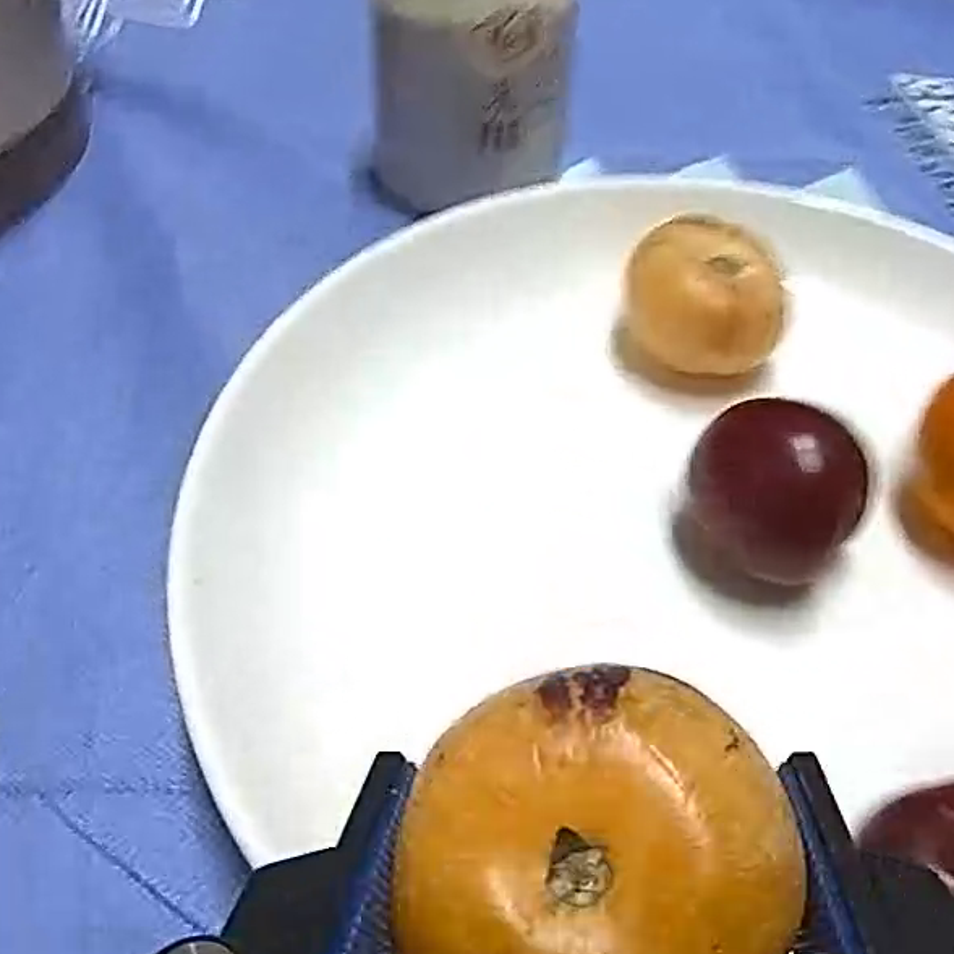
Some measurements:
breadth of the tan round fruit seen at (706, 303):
1.7 inches
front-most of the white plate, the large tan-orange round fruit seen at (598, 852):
The large tan-orange round fruit
